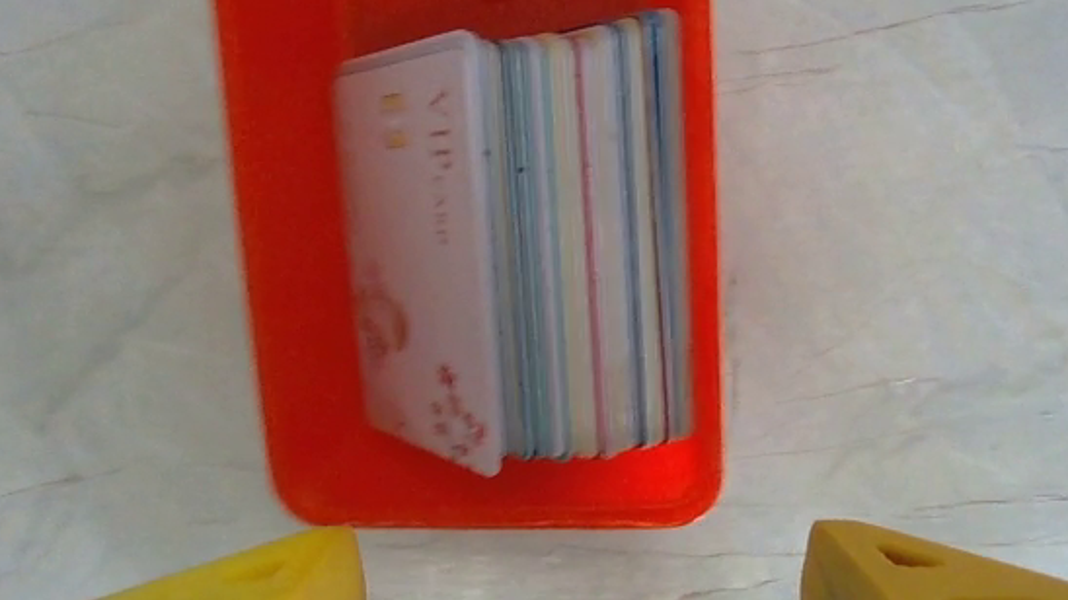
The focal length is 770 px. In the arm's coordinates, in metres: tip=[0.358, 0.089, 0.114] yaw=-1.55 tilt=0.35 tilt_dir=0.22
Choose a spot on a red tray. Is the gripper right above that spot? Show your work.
Red tray: at (266, 199)
Spot straight below the gripper: (601, 418)
Gap right in the image ≈ -0.069 m
Gap up in the image ≈ 0.044 m
Image right, in the arm's axes = (cos(yaw), sin(yaw)) = (cos(-1.55), sin(-1.55)) = (0.021, -1.000)
Image up, in the arm's axes = (-sin(yaw), cos(yaw)) = (1.000, 0.021)
Move = gap right * image right + gap up * image up = -0.069 * (0.021, -1.000) + 0.044 * (1.000, 0.021) = (0.043, 0.070) m
Target = tip + move = (0.358, 0.089) + (0.043, 0.070) = (0.401, 0.159) m
Distance to move = sqrt(0.043^2 + 0.070^2) = 0.082 m
Lined up (within 0.02 m)? 0.082 >= 0.02, so no
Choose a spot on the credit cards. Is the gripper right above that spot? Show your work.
Credit cards: at (517, 248)
Spot straight below the gripper: (601, 418)
Gap right in the image ≈ -0.016 m
Gap up in the image ≈ 0.034 m
Image right, in the arm's axes = (cos(yaw), sin(yaw)) = (cos(-1.55), sin(-1.55)) = (0.021, -1.000)
Image up, in the arm's axes = (-sin(yaw), cos(yaw)) = (1.000, 0.021)
Move = gap right * image right + gap up * image up = -0.016 * (0.021, -1.000) + 0.034 * (1.000, 0.021) = (0.034, 0.017) m
Target = tip + move = (0.358, 0.089) + (0.034, 0.017) = (0.392, 0.106) m
Distance to move = sqrt(0.034^2 + 0.017^2) = 0.038 m
Lined up (within 0.02 m)? 0.038 >= 0.02, so no
